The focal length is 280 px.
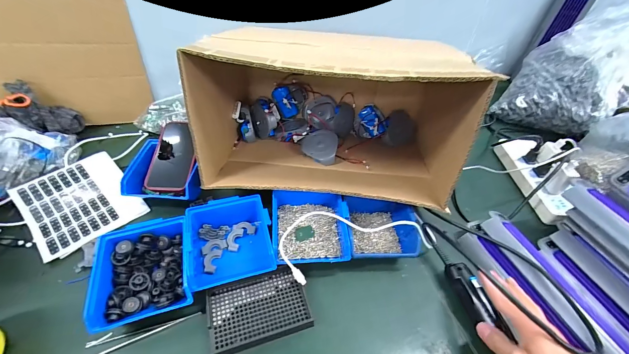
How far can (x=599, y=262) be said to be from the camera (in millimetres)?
444

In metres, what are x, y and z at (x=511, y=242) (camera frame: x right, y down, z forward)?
(0.318, 0.105, 0.454)

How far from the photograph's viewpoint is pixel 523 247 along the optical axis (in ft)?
1.45

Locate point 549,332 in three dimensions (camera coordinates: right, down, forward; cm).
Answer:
(24.4, 16.2, 29.3)

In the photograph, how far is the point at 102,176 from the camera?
1.827 feet

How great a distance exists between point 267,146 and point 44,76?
55.5cm

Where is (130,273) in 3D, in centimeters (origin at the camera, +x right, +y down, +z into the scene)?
(-26.6, 13.9, 40.6)

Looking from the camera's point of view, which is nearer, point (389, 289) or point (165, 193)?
point (389, 289)

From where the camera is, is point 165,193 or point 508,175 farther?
point 508,175

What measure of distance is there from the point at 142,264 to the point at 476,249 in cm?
53.9

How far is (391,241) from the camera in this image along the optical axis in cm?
48.6

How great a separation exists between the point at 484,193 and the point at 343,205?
1.280 ft

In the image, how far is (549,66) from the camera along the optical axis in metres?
0.74

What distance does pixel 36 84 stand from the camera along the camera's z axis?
0.65m

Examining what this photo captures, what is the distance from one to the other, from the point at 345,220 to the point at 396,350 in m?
0.19

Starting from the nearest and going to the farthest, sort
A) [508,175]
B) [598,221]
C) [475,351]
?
[475,351] → [598,221] → [508,175]

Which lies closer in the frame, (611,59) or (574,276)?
(574,276)

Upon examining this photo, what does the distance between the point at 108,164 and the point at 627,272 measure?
0.91 meters

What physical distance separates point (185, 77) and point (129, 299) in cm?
31.1

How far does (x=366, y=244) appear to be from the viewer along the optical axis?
47.9 cm

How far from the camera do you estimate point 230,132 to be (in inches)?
23.22

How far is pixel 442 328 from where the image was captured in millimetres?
403

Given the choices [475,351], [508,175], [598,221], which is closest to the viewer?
[475,351]
